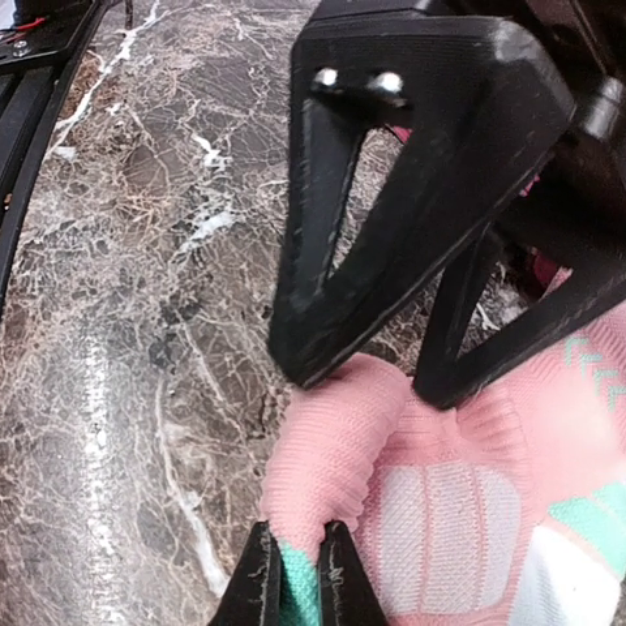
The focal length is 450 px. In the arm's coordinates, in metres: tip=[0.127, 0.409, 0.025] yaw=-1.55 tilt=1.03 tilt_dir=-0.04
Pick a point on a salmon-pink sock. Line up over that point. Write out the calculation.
Salmon-pink sock: pixel (497, 509)
Going straight down, the gripper lands at: (300, 540)
Gap right in the picture ≈ 0.055 m
Gap up in the picture ≈ 0.005 m
Picture right, in the arm's axes = (cos(yaw), sin(yaw)) = (cos(-1.55), sin(-1.55)) = (0.021, -1.000)
Picture up, in the arm's axes = (-sin(yaw), cos(yaw)) = (1.000, 0.021)
Move = gap right * picture right + gap up * picture up = 0.055 * (0.021, -1.000) + 0.005 * (1.000, 0.021) = (0.006, -0.055) m
New position = tip + move = (0.127, 0.409) + (0.006, -0.055) = (0.133, 0.354) m
Length of the move = sqrt(0.006^2 + (-0.055)^2) = 0.055 m
Lined up already (within 0.02 m)? 0.055 >= 0.02, so no
